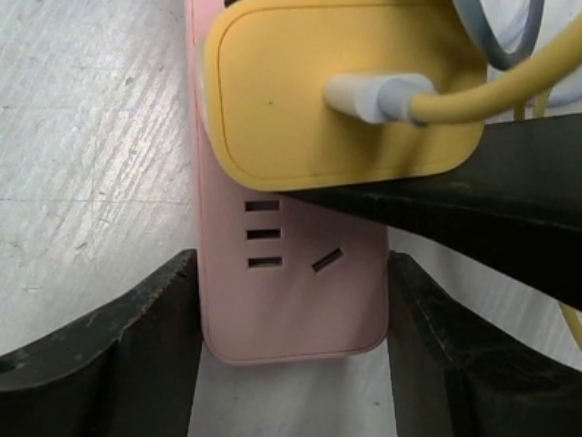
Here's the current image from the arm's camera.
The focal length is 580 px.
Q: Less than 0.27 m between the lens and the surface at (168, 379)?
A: Yes
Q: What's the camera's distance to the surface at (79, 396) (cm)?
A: Roughly 7.2 cm.
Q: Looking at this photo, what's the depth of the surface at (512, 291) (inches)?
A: The depth is 6.9 in.
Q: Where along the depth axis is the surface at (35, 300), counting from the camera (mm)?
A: I'd estimate 147 mm.
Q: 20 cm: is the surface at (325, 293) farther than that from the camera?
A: No
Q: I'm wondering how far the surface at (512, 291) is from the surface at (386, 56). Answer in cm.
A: Somewhere around 11.9 cm.
